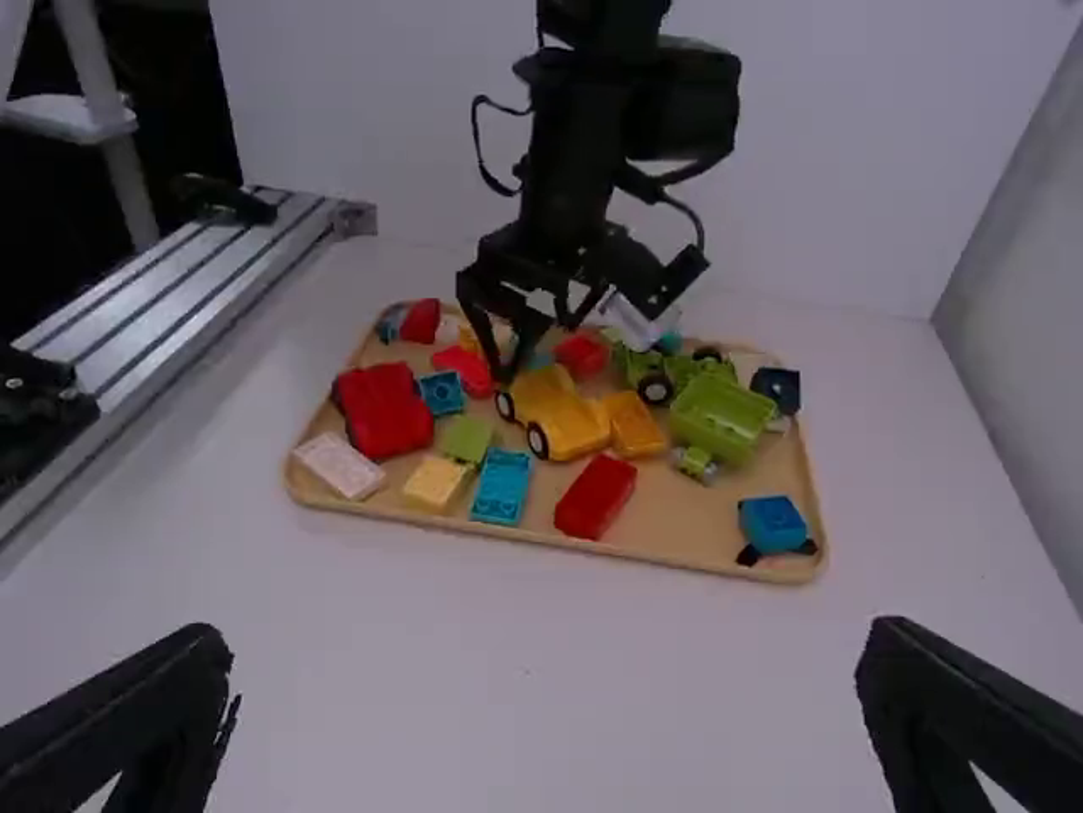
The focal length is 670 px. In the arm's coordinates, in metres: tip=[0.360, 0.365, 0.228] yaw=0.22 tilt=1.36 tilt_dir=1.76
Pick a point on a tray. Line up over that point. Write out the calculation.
Tray: at (660, 561)
Where the gripper would land: below the image
Offset right in the image ≈ 0.098 m
Offset up in the image ≈ 0.228 m
Image right, in the arm's axes = (cos(yaw), sin(yaw)) = (cos(0.22), sin(0.22)) = (0.976, 0.218)
Image up, in the arm's axes = (-sin(yaw), cos(yaw)) = (-0.218, 0.976)
Move = offset right * image right + offset up * image up = 0.098 * (0.976, 0.218) + 0.228 * (-0.218, 0.976) = (0.046, 0.244) m
New position = tip + move = (0.360, 0.365) + (0.046, 0.244) = (0.406, 0.609) m
Length of the move = sqrt(0.046^2 + 0.244^2) = 0.248 m
Lined up already (within 0.02 m)? 0.248 >= 0.02, so no
